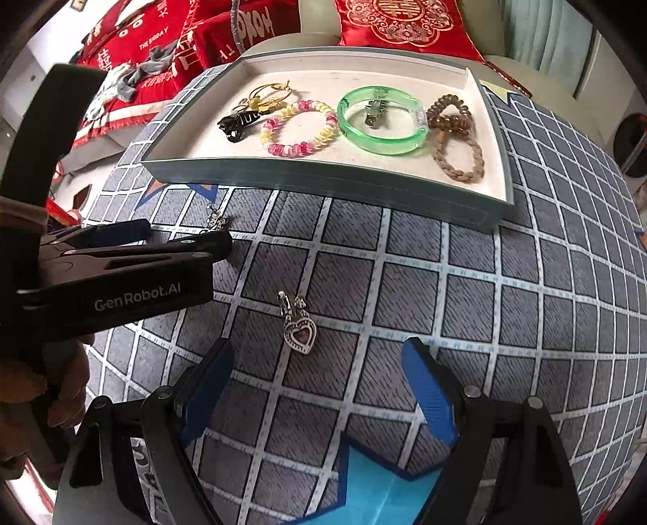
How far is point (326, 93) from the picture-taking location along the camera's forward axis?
202 mm

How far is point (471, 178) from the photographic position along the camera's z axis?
14.6 centimetres

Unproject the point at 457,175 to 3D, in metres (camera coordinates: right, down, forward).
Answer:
(0.099, -0.071, 0.145)

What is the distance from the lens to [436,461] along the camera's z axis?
0.097 m

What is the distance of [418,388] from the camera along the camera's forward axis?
91mm

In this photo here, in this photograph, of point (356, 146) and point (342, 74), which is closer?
point (356, 146)

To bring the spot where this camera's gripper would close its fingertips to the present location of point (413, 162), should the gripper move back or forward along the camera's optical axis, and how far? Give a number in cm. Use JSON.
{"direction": "forward", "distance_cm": 2.8}

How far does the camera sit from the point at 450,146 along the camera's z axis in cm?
15.8

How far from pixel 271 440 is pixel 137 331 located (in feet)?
0.415

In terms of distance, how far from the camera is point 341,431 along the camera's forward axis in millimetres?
112

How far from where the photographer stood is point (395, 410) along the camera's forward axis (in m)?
0.111

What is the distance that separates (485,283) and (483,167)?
3.69 inches

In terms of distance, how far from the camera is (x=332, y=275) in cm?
14.2

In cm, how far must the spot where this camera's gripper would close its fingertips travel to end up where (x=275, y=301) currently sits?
3.5

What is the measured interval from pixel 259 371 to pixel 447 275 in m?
0.121

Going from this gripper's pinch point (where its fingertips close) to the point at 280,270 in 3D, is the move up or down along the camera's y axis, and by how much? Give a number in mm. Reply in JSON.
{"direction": "up", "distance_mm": 39}

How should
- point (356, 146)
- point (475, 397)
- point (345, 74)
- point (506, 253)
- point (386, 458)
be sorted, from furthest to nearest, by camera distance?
point (345, 74)
point (356, 146)
point (506, 253)
point (386, 458)
point (475, 397)

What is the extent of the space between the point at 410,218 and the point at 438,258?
0.101ft

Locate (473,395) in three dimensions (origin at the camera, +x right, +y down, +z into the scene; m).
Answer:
(0.055, 0.042, 0.068)

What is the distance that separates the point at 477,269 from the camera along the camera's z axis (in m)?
0.129

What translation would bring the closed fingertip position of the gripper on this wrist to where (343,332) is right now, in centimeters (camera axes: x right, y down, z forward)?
(1.3, -0.6, 0.1)

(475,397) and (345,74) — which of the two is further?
(345,74)

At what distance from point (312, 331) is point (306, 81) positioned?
10.46 inches

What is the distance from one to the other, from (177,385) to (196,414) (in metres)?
0.013

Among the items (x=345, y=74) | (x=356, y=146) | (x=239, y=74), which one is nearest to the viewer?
(x=356, y=146)

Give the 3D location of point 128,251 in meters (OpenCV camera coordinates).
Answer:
(-0.088, -0.011, 0.092)
